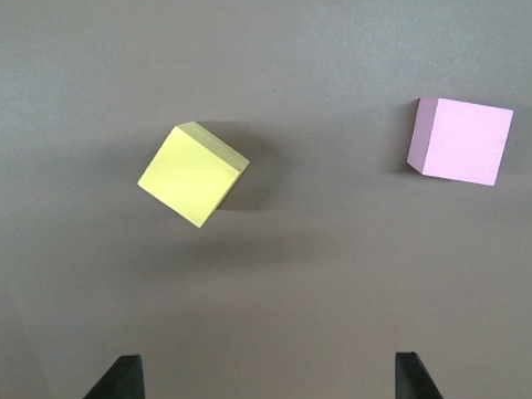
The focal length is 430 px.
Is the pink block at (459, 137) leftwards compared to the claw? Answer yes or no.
No.

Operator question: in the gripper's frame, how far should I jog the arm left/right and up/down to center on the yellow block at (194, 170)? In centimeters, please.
Left by 7.2 cm, up by 6.4 cm.

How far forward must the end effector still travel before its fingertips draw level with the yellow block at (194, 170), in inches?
7.5 in.

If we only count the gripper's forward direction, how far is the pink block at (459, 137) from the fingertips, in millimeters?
176 mm.

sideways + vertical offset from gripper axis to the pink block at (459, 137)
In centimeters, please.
Right by 13.6 cm, up by 9.0 cm.

